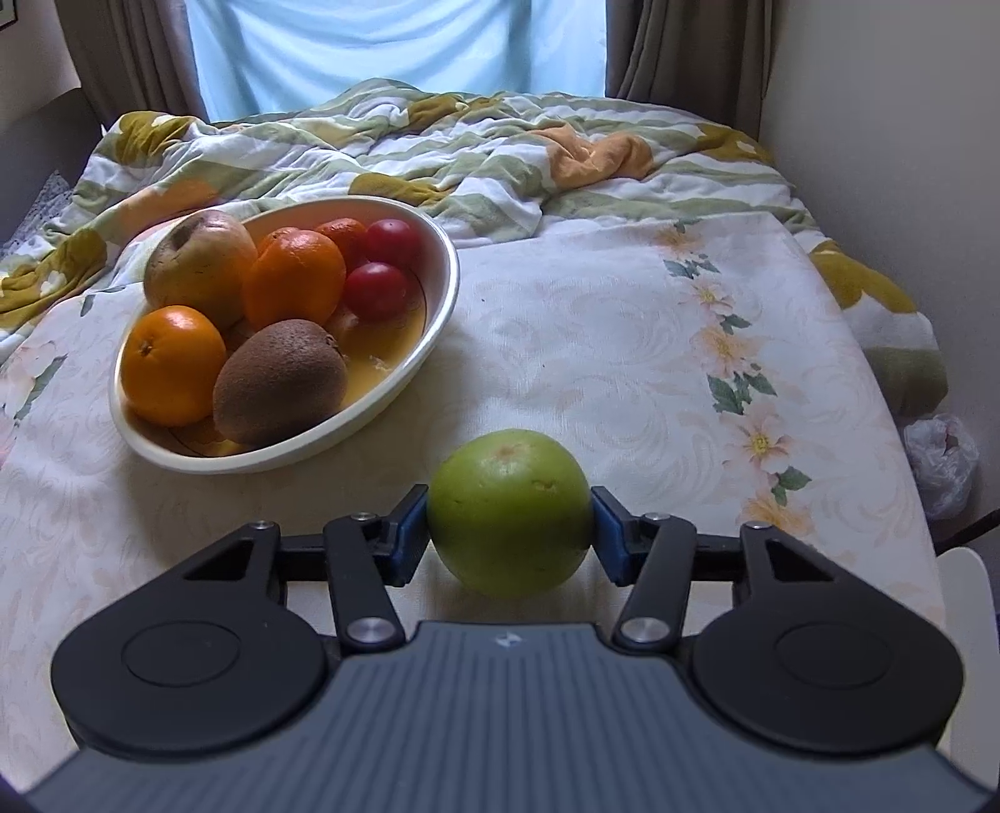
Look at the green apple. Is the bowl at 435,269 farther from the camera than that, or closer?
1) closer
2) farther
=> 2
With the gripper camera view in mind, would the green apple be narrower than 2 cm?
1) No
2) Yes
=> 1
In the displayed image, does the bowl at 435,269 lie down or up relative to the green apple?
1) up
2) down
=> 1
